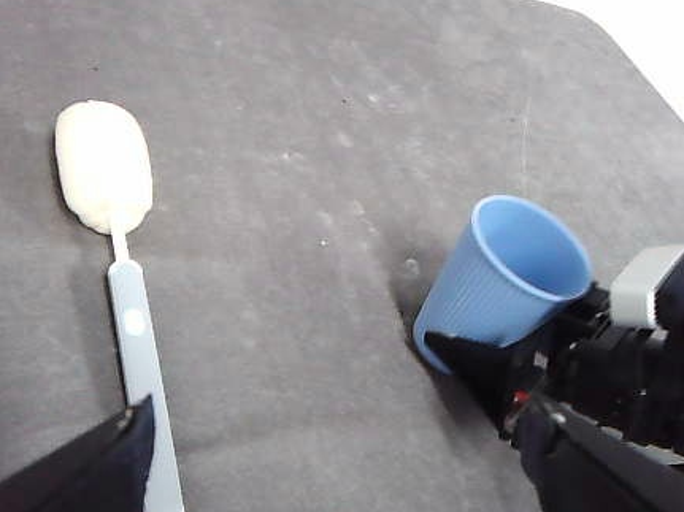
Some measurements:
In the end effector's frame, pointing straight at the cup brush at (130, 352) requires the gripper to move down.
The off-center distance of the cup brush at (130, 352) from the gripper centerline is 4.4 inches to the left.
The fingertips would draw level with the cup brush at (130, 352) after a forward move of 9.2 inches.
